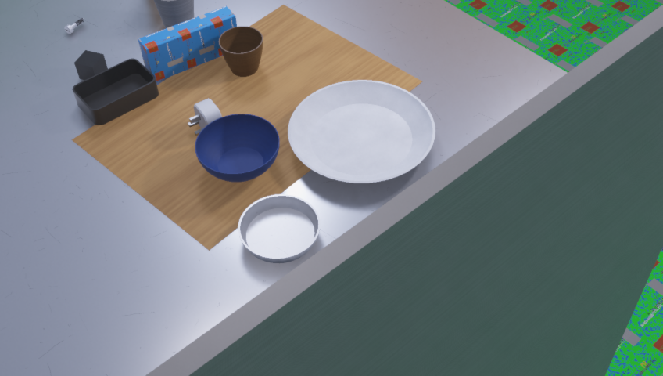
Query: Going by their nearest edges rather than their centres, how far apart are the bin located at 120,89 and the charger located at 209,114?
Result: 92 millimeters.
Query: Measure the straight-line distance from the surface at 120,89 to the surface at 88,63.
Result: 65 millimeters.
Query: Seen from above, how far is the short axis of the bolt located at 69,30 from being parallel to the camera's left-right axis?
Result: 37 deg.
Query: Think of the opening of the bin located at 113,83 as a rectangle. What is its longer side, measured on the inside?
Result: 109 millimeters.
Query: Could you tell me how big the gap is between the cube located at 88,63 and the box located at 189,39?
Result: 64 millimeters.
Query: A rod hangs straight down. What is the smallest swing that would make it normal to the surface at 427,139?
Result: 37 deg.
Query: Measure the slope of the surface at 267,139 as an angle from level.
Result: 56 deg.
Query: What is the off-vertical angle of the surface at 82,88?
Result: 0 deg.
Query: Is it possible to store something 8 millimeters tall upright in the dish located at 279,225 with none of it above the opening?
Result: Yes.
